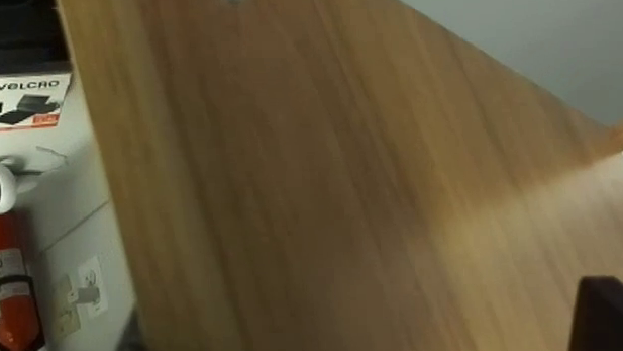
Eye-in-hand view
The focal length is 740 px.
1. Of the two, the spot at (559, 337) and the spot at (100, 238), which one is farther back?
The spot at (100, 238) is the farther one.
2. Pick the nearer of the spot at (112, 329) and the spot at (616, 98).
The spot at (616, 98) is closest.
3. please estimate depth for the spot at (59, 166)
About 53.6 inches from the camera.
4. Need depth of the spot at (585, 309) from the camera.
It's 6.4 inches away.
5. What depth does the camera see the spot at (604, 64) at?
That's 36.3 inches.
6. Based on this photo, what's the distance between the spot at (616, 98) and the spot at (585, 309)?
Around 31.9 inches, point to point.
